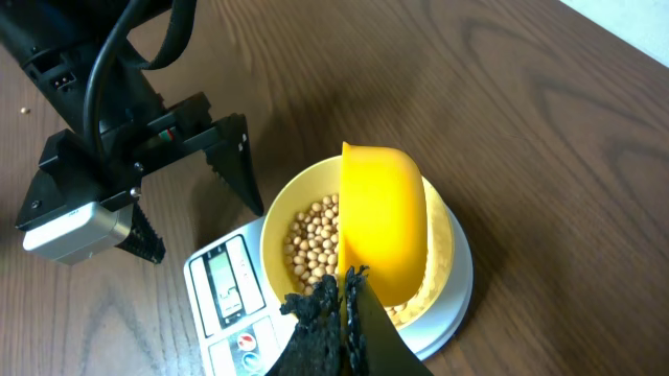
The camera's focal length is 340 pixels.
<question>How distant is point (211,203) from point (223,339), in cm? Roughly is fine. Return JSON.</question>
<answer>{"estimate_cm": 13}</answer>
<question>i need the depth for point (223,339)
Measure in cm. Roughly is fine. Return JSON.</question>
<answer>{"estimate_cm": 26}</answer>
<question>Distance of point (251,297) from the lens, in cm? Roughly is fine. Return JSON.</question>
<answer>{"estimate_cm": 26}</answer>
<question>Find the distance between point (211,203) and the camera. Measure in cm. Roughly is fine. Return JSON.</question>
<answer>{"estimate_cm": 33}</answer>
<question>Compute the depth of point (301,185) in camera coordinates. Measure in cm. Roughly is fine. Return JSON.</question>
<answer>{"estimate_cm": 24}</answer>
<question>Can you tell how far point (185,177) is from the camera, in cm? Roughly is fine. Return JSON.</question>
<answer>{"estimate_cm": 35}</answer>
